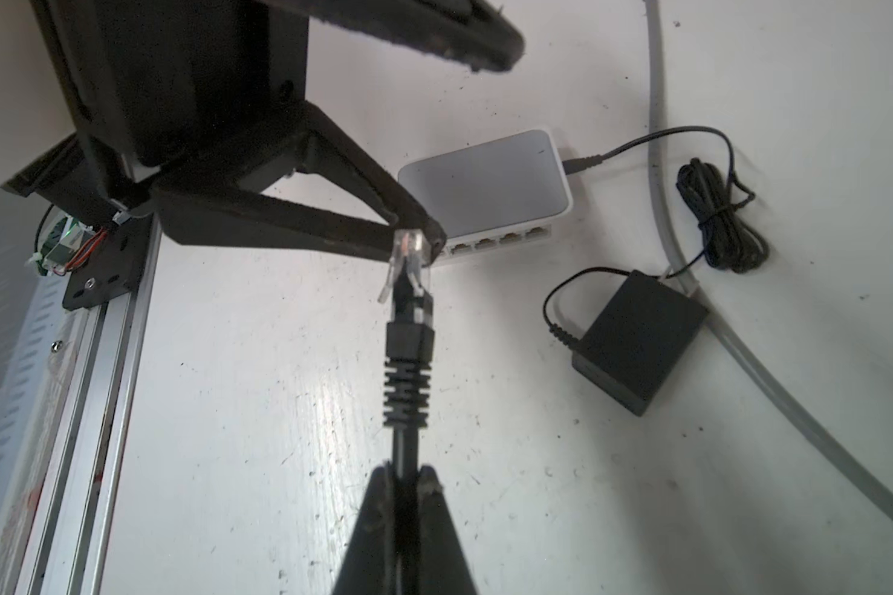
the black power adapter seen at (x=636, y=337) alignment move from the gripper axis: Right: 10.3 cm / down: 2.3 cm.
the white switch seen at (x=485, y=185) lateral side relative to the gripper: Right.
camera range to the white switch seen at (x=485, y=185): 24.9 cm.
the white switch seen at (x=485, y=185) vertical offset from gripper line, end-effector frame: Up: 1.0 cm.
